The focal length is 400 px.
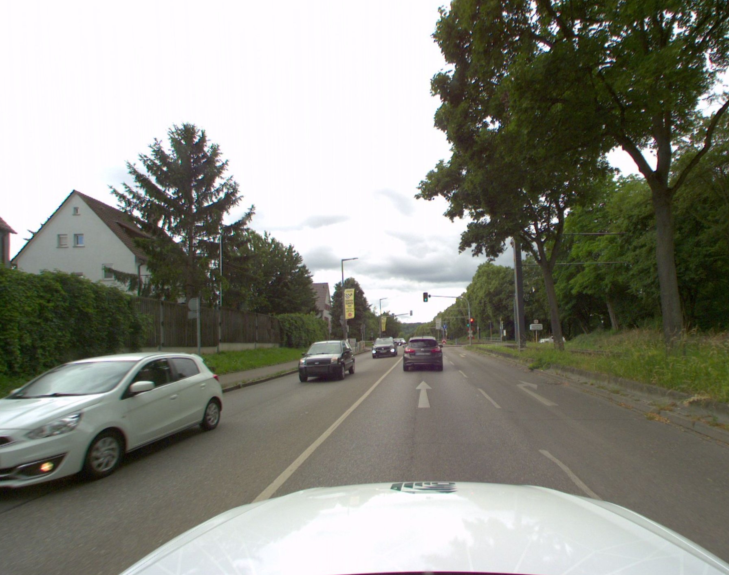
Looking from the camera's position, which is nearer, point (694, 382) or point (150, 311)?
point (694, 382)

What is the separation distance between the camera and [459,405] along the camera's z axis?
7.99 meters

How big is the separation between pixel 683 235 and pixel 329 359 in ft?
84.3

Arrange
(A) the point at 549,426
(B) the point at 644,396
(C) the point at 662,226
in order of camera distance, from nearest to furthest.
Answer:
1. (A) the point at 549,426
2. (B) the point at 644,396
3. (C) the point at 662,226

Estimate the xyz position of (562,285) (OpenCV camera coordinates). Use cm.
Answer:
(2094, -26, 3943)

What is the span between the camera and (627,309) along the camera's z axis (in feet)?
109

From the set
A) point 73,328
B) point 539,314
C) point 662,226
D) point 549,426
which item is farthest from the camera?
point 539,314

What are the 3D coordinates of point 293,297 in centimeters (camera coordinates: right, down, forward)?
(-664, 106, 3966)

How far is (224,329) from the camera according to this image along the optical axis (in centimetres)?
2434

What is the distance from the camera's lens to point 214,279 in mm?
25144

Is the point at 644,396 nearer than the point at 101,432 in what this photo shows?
No

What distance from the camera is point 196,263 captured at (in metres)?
25.7

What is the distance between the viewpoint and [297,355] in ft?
99.5

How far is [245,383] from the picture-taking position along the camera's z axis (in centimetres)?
1490

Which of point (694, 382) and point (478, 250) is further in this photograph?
point (478, 250)

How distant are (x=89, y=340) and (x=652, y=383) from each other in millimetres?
17066

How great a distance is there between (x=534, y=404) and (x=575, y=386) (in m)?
3.59

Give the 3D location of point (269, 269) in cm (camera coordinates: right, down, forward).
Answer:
(-900, -156, 4052)

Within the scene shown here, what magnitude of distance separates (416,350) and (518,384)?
5.86m

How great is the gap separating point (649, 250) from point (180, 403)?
1117 inches

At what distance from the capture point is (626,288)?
1278 inches

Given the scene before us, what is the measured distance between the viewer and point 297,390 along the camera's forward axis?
12.6 meters

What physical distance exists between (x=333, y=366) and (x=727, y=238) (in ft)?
77.1
